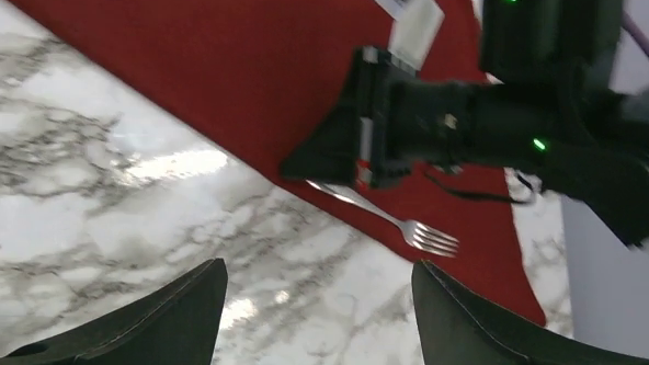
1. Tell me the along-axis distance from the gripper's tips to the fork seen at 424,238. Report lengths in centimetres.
20.1 centimetres
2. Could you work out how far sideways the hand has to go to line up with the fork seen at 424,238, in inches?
4.1 inches to the right
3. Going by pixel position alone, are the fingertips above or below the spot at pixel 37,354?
above
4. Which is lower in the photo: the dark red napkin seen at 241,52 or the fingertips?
the fingertips
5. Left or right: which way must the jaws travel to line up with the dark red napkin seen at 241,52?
left
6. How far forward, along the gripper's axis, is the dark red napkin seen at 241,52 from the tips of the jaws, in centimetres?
24.0 centimetres
